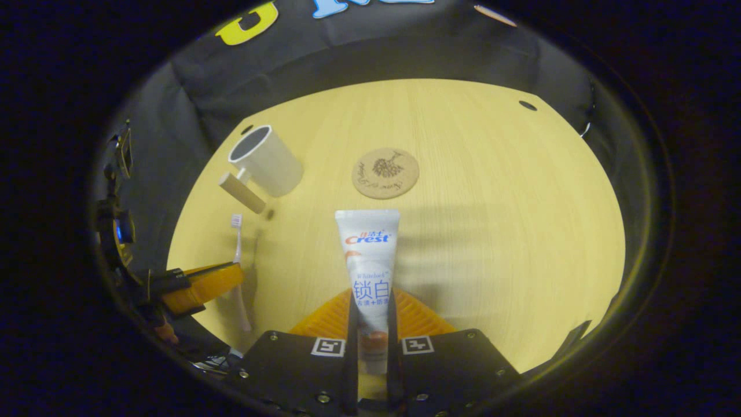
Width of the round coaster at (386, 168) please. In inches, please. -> About 3.5 in across.
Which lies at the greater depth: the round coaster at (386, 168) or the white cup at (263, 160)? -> The round coaster, I'd say.
